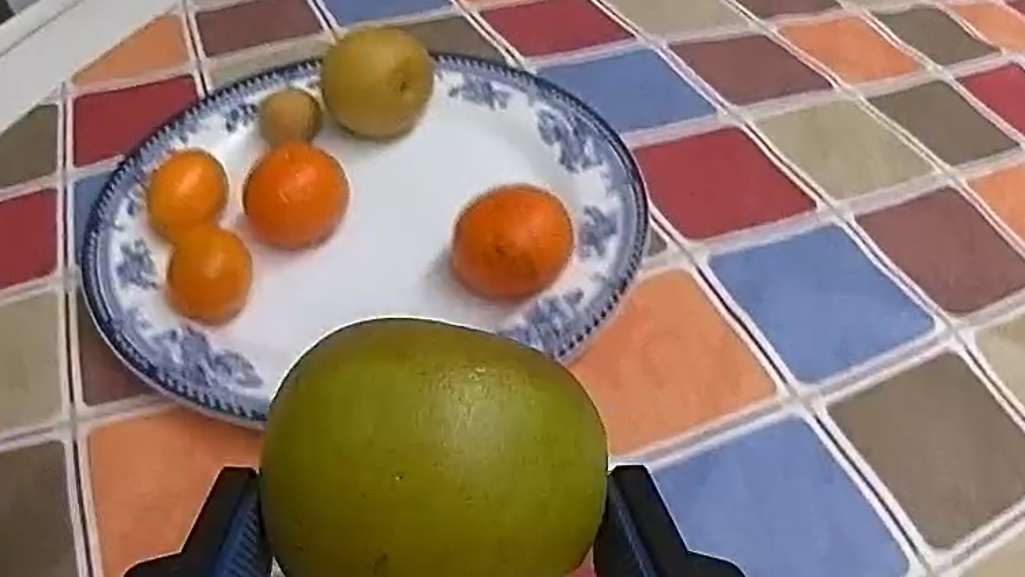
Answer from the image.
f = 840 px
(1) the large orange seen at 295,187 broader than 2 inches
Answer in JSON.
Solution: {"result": false}
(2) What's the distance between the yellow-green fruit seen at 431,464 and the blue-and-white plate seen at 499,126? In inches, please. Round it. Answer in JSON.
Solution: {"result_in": 11}
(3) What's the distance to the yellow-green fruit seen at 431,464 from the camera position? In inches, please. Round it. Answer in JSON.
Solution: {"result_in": 4}
